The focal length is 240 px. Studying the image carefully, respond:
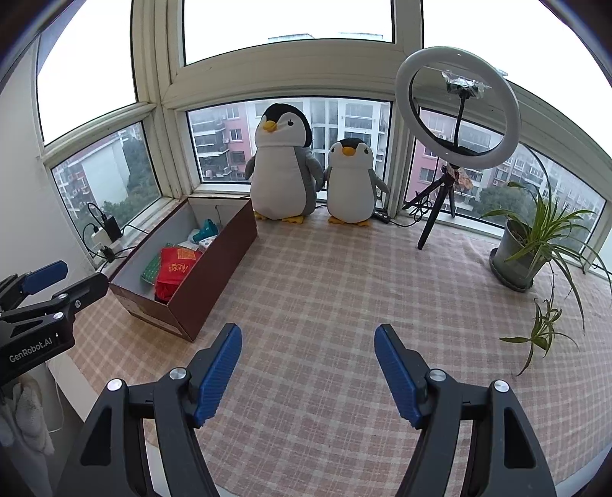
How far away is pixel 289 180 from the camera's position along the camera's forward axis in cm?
53.7

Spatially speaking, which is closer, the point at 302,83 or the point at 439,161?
the point at 302,83

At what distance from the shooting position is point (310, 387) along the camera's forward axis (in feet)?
1.008

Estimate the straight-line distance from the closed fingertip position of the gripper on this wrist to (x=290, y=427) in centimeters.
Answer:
22.7

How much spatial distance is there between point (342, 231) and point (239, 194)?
14.79 inches

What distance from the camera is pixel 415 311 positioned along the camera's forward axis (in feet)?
1.299

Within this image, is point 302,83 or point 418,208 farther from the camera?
point 418,208

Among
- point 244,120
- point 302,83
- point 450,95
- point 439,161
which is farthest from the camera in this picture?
point 244,120

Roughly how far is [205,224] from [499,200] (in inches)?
32.38

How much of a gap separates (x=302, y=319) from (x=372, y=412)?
0.633 feet

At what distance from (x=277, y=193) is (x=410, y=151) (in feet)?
1.133

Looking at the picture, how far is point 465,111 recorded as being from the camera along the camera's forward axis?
0.356 m

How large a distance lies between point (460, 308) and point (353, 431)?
309mm

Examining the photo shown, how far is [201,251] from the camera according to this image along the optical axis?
1.556 feet

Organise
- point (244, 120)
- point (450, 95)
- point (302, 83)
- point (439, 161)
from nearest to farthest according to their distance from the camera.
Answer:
point (450, 95) < point (302, 83) < point (439, 161) < point (244, 120)

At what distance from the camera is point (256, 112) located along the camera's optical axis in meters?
0.568

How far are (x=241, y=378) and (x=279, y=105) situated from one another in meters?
0.571

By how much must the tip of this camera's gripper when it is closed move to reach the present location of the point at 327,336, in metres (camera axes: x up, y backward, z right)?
(-0.078, -0.240, 0.031)

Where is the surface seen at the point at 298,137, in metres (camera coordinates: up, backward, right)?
(0.296, -0.492, -0.021)

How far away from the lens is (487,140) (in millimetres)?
403

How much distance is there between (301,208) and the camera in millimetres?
586

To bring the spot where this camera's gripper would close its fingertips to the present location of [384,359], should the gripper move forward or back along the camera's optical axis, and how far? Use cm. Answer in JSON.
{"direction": "back", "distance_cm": 3.0}

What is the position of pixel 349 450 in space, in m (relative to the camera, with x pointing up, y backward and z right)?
(-0.243, -0.235, 0.055)

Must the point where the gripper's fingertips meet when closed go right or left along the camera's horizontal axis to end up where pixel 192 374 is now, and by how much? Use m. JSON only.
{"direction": "left", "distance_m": 0.044}

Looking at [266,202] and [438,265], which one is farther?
[266,202]

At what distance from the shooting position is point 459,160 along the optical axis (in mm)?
368

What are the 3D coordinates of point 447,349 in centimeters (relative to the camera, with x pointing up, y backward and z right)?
(-14.3, -33.3, 23.8)
